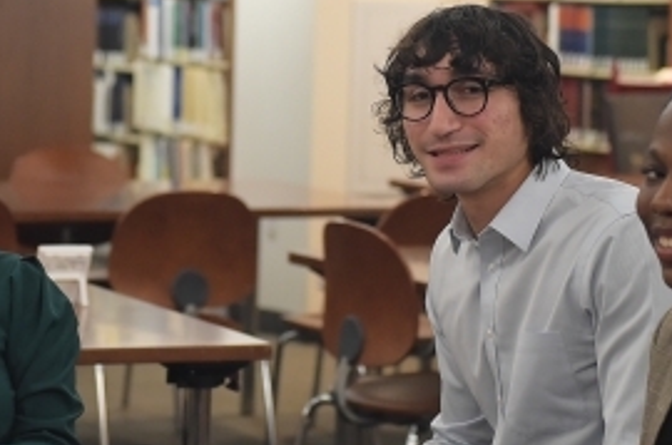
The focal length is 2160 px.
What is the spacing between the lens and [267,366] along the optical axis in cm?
566

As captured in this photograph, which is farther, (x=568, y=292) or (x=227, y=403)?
(x=227, y=403)

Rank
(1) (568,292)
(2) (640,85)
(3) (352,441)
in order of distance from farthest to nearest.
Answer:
(2) (640,85) > (3) (352,441) > (1) (568,292)

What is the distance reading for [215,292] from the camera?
6096 millimetres

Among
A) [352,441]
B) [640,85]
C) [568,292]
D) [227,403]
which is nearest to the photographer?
[568,292]

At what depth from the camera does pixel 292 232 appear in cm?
895

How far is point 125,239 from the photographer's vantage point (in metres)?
5.95

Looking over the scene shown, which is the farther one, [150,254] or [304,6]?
[304,6]

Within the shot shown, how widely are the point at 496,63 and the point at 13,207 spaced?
372 cm

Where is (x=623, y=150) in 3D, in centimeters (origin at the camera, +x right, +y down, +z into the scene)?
(101, -25, 761)

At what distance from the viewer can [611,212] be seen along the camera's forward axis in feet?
9.09

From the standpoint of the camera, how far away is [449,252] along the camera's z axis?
2931mm

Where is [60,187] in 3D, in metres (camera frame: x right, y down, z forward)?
(-0.91, -0.11, 7.09)

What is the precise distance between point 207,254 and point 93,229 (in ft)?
1.90

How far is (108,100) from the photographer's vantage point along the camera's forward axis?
10.2m

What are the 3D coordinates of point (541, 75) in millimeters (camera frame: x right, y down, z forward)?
(269, -193, 2841)

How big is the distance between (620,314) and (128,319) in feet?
6.03

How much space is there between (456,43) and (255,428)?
4.33 meters

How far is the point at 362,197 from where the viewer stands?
714 cm

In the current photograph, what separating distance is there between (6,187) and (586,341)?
4470 millimetres

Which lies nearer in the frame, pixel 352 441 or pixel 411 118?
pixel 411 118

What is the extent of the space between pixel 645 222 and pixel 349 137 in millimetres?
6440

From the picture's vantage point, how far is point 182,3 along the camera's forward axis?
972 centimetres
